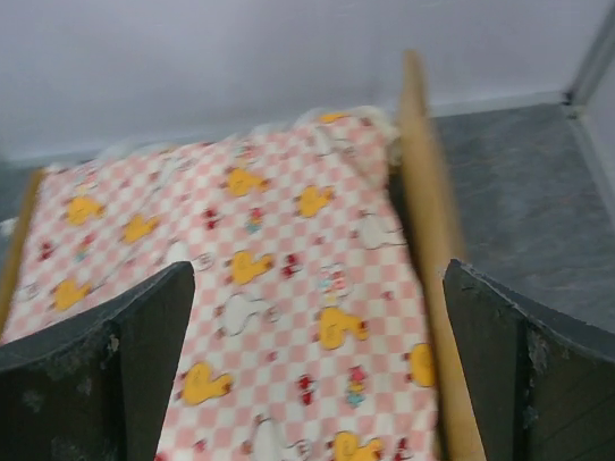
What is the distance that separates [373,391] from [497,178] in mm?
380

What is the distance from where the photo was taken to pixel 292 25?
0.56m

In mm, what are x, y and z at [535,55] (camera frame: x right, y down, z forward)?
(327, -252, 615)

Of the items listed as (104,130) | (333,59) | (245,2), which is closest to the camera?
(245,2)

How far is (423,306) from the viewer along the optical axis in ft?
1.39

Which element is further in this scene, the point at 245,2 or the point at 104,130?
the point at 104,130

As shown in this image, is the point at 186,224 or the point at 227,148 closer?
the point at 186,224

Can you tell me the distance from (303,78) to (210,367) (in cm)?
42.5

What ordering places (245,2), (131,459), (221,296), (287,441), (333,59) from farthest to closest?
1. (333,59)
2. (245,2)
3. (221,296)
4. (287,441)
5. (131,459)

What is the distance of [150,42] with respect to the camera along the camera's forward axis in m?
0.58

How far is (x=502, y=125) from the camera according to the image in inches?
25.74

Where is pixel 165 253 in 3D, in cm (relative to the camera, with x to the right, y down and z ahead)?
(-15.1, 2.4, 47.8)

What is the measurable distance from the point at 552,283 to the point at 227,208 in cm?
40.3

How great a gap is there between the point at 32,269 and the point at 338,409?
38.5cm

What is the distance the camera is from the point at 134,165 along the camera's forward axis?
556 millimetres

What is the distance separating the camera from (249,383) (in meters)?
0.40

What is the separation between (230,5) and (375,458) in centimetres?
51.2

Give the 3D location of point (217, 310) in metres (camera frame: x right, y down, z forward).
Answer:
(-0.089, 0.079, 0.445)

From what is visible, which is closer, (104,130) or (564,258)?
(564,258)

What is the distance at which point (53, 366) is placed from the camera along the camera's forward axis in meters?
0.08

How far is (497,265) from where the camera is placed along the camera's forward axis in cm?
55.7

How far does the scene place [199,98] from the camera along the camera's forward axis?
0.67 metres

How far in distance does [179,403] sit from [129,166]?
0.30 metres
